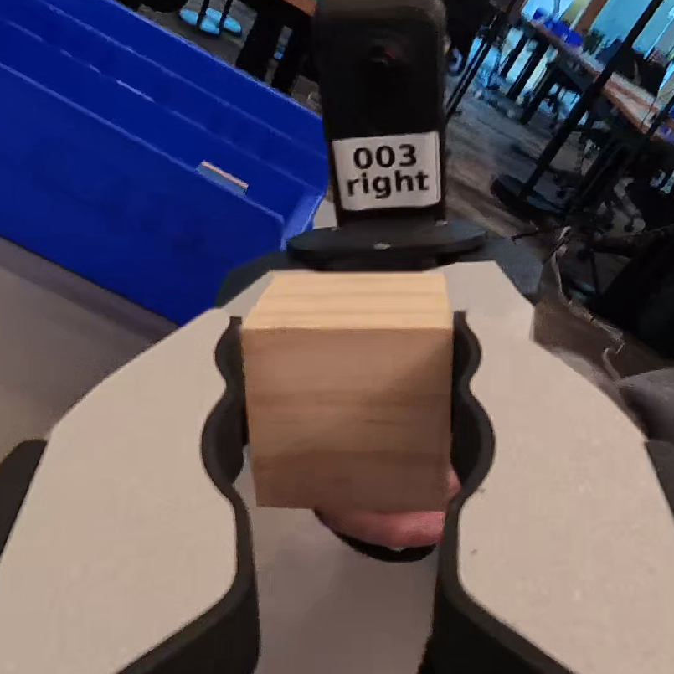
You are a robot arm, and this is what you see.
<question>Which object has the greater depth, point (38, 611) or point (383, 80)?</question>
<answer>Point (383, 80).</answer>
<question>Point (418, 263) or point (207, 270), which one's closer?</question>
<answer>Point (418, 263).</answer>
<question>Camera-wise, point (212, 667) or point (550, 434), which is closer?</question>
<answer>Point (212, 667).</answer>
<question>From the camera, how far is point (357, 164), in centimeters? No need to be exact.</question>
<answer>26 cm.</answer>
<question>Taking depth into account, what's the distance between point (38, 611) and point (550, 434), in centimeters? No need to be exact.</question>
<answer>7 cm.</answer>
